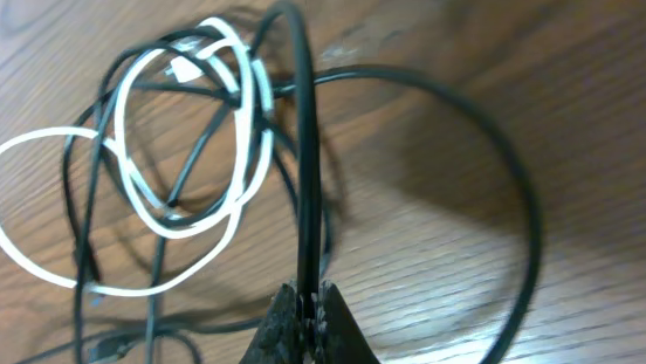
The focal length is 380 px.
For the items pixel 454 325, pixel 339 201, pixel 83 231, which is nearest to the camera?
pixel 454 325

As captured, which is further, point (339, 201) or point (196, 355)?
point (196, 355)

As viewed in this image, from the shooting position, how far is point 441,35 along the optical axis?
155mm

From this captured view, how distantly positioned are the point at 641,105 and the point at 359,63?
0.329 ft

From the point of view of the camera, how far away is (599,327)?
0.132m

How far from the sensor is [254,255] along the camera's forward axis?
0.636ft

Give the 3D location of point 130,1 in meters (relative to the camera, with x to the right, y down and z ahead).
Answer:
(-0.126, -0.118, 0.240)

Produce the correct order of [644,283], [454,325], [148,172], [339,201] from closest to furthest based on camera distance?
[644,283]
[454,325]
[339,201]
[148,172]

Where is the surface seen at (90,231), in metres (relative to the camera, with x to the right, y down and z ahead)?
(-0.163, 0.035, 0.256)

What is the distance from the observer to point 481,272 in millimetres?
148

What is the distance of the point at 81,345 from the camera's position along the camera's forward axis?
0.260m

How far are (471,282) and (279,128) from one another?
0.109m

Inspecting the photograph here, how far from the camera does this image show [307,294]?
0.284ft

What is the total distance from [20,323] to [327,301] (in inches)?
13.46

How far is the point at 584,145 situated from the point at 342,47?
10.2 cm

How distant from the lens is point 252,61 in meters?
0.189

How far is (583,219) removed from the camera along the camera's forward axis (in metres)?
0.134

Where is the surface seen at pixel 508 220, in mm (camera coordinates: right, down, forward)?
(68, 14, 144)

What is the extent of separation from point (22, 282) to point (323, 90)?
0.302 metres

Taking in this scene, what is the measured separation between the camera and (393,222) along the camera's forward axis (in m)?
0.163

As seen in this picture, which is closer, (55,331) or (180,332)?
(180,332)

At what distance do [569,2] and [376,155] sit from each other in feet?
0.283

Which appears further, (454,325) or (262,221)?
(262,221)
